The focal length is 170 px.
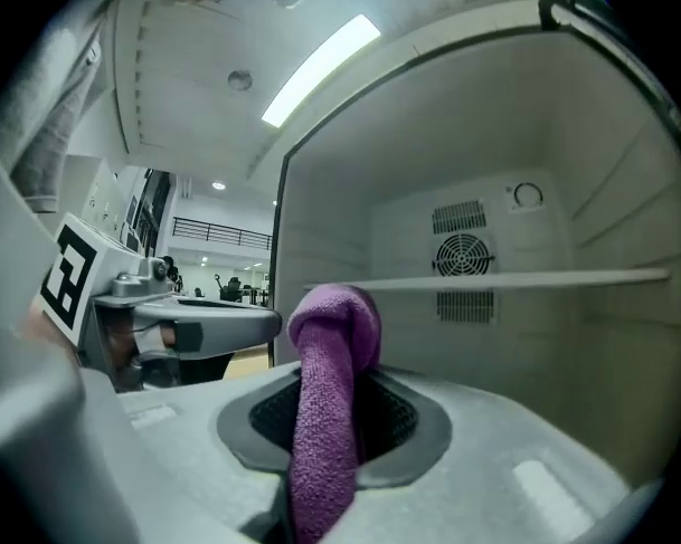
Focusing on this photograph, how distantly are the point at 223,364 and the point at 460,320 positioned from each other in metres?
0.31

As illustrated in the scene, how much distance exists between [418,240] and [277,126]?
70.46 inches

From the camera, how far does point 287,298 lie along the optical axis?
0.708 ft

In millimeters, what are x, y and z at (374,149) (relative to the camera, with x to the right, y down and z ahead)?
(47, -171, 204)

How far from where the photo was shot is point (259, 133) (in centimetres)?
163.1

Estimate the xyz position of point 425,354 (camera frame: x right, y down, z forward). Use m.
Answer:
(0.148, 0.143, 0.256)

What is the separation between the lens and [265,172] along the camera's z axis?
2.23 m

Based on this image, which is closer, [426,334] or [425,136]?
[425,136]

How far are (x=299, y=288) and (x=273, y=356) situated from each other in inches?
3.91

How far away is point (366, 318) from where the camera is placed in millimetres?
81

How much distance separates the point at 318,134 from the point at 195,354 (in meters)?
0.27

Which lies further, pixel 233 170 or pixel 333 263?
pixel 233 170

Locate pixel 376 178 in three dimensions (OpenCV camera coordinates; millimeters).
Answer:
(62, -163, 269)

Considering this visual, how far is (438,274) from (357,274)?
14.5cm

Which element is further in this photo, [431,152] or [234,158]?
[234,158]

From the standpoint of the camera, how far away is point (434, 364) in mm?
242

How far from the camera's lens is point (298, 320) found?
8.5cm

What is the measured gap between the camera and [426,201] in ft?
0.93

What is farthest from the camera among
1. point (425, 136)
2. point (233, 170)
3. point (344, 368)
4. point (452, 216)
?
point (233, 170)

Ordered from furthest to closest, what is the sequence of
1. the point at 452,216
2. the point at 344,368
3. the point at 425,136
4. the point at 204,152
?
the point at 204,152
the point at 452,216
the point at 425,136
the point at 344,368

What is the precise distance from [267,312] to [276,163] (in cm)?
267.2

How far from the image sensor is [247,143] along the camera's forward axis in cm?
174.8

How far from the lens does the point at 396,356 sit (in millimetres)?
292
